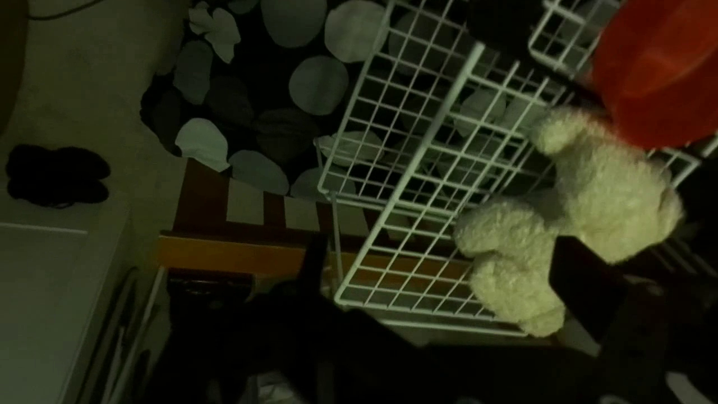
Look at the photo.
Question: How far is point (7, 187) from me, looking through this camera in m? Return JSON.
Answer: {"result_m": 1.37}

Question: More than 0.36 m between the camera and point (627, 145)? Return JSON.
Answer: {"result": false}

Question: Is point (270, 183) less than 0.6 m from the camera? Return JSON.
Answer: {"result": false}

